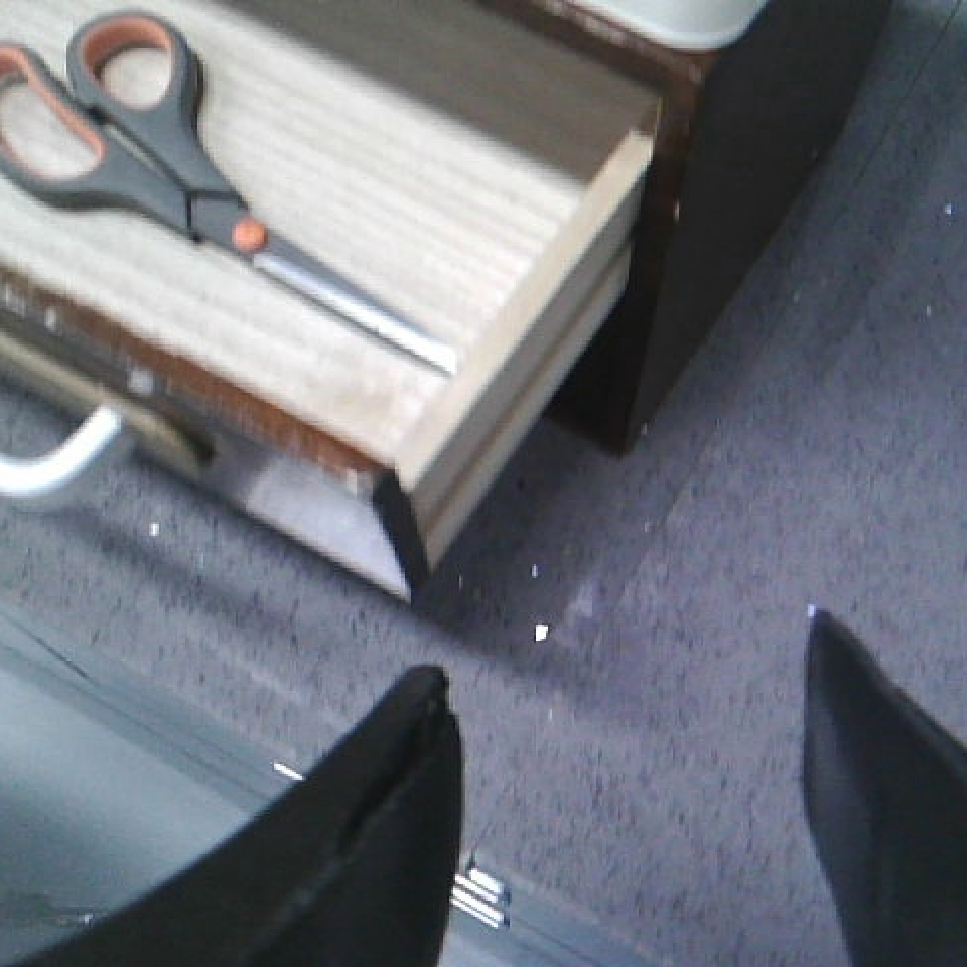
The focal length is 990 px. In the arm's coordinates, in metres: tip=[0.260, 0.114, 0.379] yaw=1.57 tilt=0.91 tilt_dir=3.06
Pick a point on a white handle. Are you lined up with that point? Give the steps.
White handle: at (45, 482)
Spot straight below the gripper: (570, 953)
Gap right in the image ≈ -0.137 m
Gap up in the image ≈ 0.093 m
Image right, in the arm's axes = (cos(yaw), sin(yaw)) = (cos(1.57), sin(1.57)) = (0.001, 1.000)
Image up, in the arm's axes = (-sin(yaw), cos(yaw)) = (-1.000, 0.001)
Move = gap right * image right + gap up * image up = -0.137 * (0.001, 1.000) + 0.093 * (-1.000, 0.001) = (-0.093, -0.137) m
New position = tip + move = (0.260, 0.114) + (-0.093, -0.137) = (0.167, -0.023) m
Distance to move = sqrt((-0.093)^2 + (-0.137)^2) = 0.166 m
Lined up (within 0.02 m)? 0.166 >= 0.02, so no
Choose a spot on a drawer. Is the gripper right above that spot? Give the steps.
Drawer: at (466, 182)
Spot straight below the gripper: (570, 953)
Gap right in the image ≈ -0.042 m
Gap up in the image ≈ 0.220 m
Image right, in the arm's axes = (cos(yaw), sin(yaw)) = (cos(1.57), sin(1.57)) = (0.001, 1.000)
Image up, in the arm's axes = (-sin(yaw), cos(yaw)) = (-1.000, 0.001)
Move = gap right * image right + gap up * image up = -0.042 * (0.001, 1.000) + 0.220 * (-1.000, 0.001) = (-0.220, -0.042) m
New position = tip + move = (0.260, 0.114) + (-0.220, -0.042) = (0.040, 0.072) m
Distance to move = sqrt((-0.220)^2 + (-0.042)^2) = 0.224 m
Lined up (within 0.02 m)? 0.224 >= 0.02, so no
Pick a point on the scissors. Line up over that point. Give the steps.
Scissors: at (156, 172)
Spot straight below the gripper: (570, 953)
Gap right in the image ≈ -0.137 m
Gap up in the image ≈ 0.208 m
Image right, in the arm's axes = (cos(yaw), sin(yaw)) = (cos(1.57), sin(1.57)) = (0.001, 1.000)
Image up, in the arm's axes = (-sin(yaw), cos(yaw)) = (-1.000, 0.001)
Move = gap right * image right + gap up * image up = -0.137 * (0.001, 1.000) + 0.208 * (-1.000, 0.001) = (-0.208, -0.137) m
New position = tip + move = (0.260, 0.114) + (-0.208, -0.137) = (0.052, -0.023) m
Distance to move = sqrt((-0.208)^2 + (-0.137)^2) = 0.249 m
Lined up already (within 0.02 m)? 0.249 >= 0.02, so no
